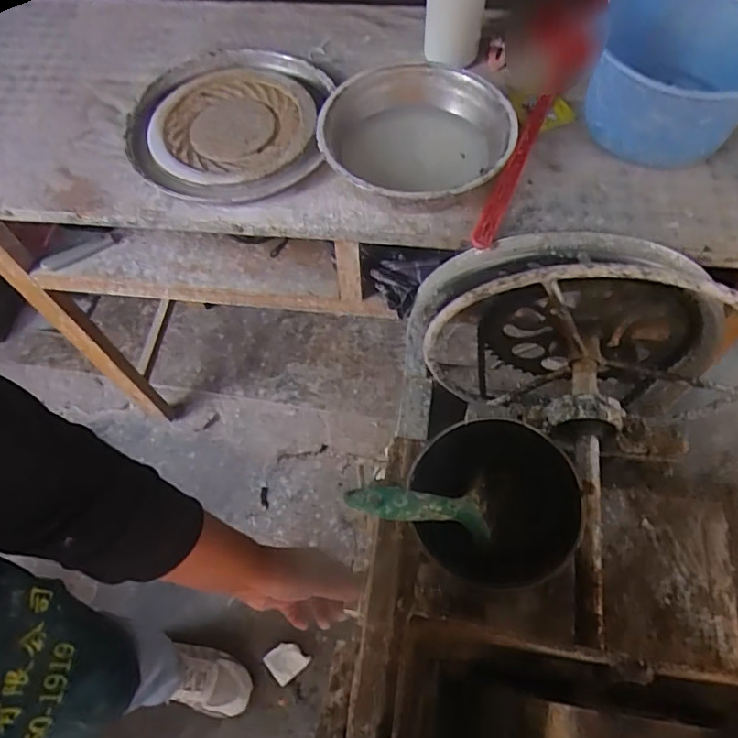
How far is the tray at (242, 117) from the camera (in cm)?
62.5
